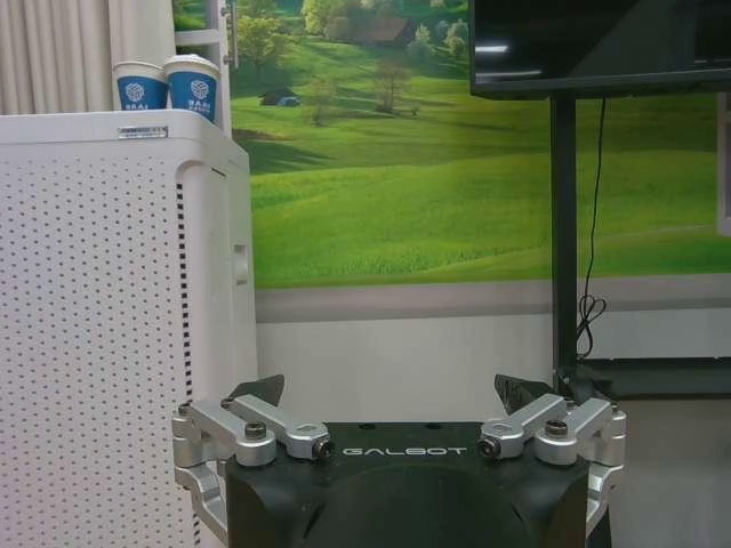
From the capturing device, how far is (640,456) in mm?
1112

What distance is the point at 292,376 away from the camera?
1.12 meters

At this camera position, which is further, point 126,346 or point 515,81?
point 515,81

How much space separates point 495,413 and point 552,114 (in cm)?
70.8

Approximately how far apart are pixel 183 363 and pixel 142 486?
19.3cm

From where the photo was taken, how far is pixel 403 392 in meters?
1.12

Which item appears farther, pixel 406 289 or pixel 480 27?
pixel 406 289

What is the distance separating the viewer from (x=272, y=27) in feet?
3.52

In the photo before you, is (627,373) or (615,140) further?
(615,140)

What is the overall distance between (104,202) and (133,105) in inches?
8.51

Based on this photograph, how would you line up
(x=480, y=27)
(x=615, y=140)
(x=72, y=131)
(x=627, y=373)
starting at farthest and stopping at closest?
(x=615, y=140), (x=627, y=373), (x=480, y=27), (x=72, y=131)

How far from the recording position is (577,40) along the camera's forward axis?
82.1 cm

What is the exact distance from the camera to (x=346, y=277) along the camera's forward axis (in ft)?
3.62

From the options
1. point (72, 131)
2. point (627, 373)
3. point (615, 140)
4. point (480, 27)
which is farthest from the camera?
point (615, 140)

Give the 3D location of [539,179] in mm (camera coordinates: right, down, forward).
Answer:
(414, -246, 1073)

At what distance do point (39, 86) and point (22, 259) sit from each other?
21.66 inches

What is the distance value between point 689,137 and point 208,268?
1.12 m

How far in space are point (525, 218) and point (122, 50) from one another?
0.97m

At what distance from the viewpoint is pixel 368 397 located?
3.680 ft

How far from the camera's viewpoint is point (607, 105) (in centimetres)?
105.7

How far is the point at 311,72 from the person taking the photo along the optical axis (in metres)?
1.08

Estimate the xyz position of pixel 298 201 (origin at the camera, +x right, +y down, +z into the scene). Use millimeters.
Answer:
(-165, -197, 1095)

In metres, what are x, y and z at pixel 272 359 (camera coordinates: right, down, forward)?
(-0.234, 0.190, 1.122)
